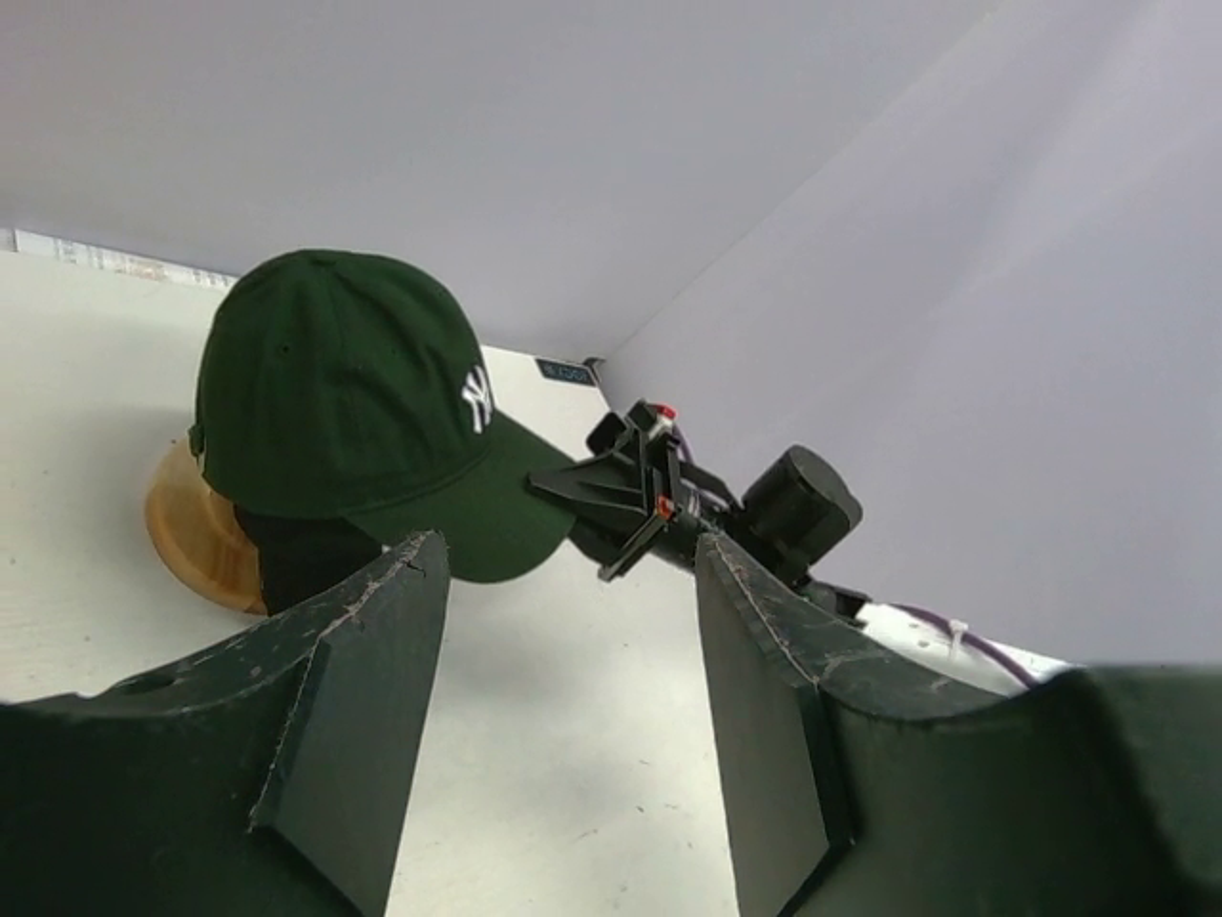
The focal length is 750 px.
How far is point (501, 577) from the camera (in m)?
0.444
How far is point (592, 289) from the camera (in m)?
0.957
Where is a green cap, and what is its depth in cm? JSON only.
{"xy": [346, 405], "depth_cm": 40.3}
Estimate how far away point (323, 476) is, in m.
0.408
